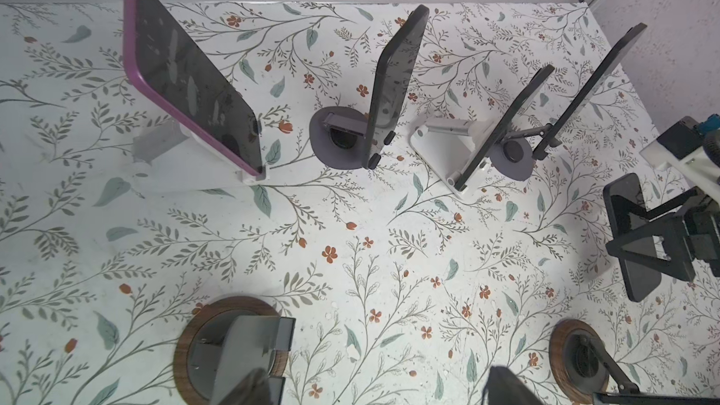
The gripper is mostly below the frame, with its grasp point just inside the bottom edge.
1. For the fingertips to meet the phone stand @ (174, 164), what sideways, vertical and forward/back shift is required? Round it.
8 in to the left, 0 in up and 8 in forward from the fingertips.
